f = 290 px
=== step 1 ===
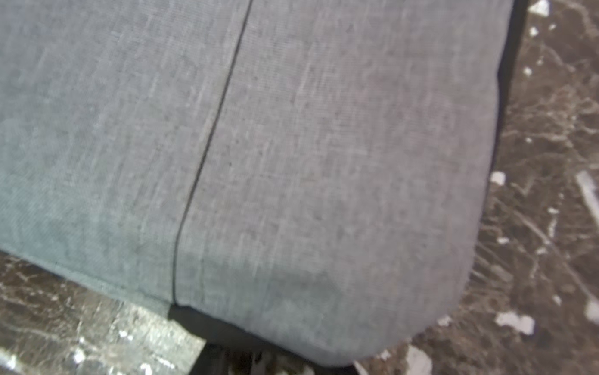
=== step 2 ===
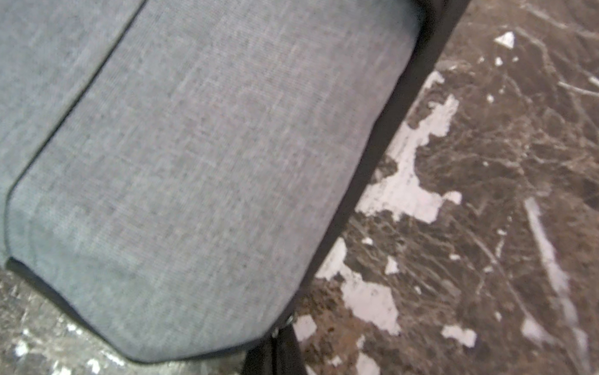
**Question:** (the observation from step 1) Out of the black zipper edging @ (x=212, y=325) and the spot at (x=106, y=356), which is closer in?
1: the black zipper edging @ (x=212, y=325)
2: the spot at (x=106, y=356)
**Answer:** 1

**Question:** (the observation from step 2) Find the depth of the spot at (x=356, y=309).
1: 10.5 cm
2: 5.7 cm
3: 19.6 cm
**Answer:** 1

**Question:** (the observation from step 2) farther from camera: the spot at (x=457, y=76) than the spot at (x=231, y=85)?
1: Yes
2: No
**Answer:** 1

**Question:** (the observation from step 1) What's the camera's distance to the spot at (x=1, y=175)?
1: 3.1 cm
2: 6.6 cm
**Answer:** 2

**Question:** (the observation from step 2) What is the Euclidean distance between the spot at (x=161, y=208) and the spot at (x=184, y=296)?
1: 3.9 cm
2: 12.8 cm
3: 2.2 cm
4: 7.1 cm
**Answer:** 3

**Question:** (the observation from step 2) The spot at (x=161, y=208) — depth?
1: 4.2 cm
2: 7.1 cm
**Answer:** 2

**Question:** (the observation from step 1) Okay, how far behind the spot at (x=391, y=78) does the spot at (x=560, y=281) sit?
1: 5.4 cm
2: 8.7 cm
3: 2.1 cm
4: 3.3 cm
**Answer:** 4

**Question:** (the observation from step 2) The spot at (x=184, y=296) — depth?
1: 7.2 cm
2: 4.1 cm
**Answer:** 1

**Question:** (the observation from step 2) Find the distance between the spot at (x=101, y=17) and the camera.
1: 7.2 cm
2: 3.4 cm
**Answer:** 1

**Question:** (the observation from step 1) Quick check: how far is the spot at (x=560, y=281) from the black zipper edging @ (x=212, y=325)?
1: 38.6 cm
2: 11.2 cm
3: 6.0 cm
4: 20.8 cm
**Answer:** 2

